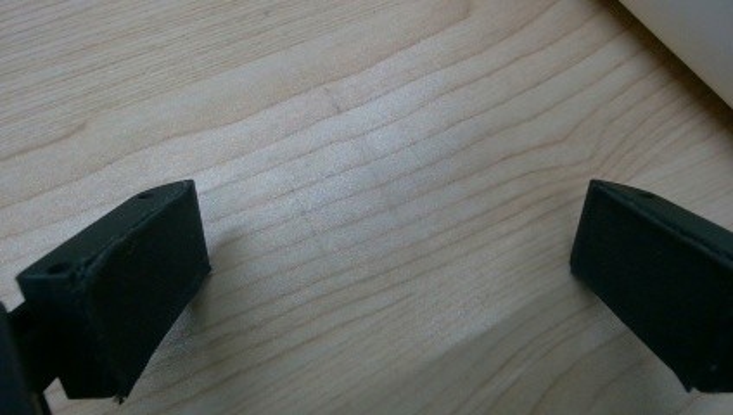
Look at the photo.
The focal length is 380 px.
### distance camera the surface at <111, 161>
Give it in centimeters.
10.5

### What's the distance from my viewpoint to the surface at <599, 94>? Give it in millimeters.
118

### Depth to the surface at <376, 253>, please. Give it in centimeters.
9.7

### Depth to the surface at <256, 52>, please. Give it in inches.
4.7

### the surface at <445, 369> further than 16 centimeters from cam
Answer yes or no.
No

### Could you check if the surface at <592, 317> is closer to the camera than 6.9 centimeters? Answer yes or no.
No

